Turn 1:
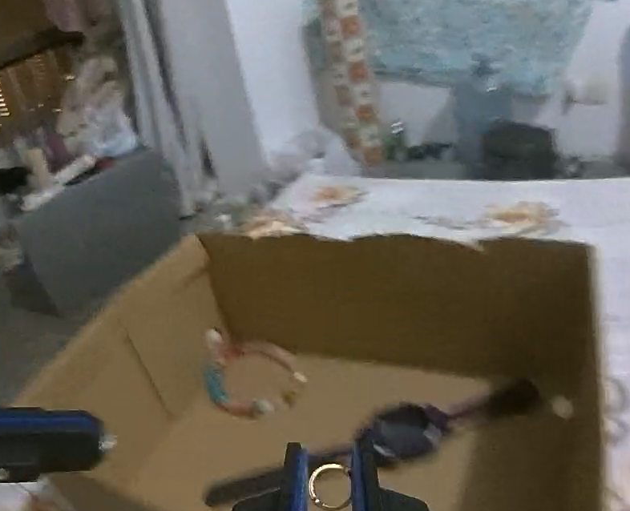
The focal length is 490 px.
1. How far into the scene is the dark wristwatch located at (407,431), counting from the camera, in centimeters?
about 29 centimetres
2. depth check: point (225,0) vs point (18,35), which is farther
point (18,35)
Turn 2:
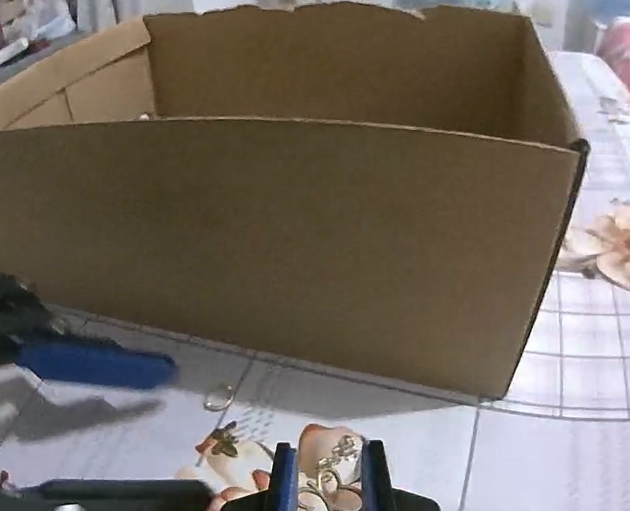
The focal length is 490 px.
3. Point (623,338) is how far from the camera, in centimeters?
about 19 centimetres
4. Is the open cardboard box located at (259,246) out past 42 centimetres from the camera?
no
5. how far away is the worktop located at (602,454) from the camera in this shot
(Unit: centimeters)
about 15 centimetres
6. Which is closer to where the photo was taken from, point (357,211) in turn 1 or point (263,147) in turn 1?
point (357,211) in turn 1
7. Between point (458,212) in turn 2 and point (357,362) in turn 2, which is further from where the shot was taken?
point (357,362) in turn 2
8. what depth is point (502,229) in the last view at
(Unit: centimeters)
about 14 centimetres
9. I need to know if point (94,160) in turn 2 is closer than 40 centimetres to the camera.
yes
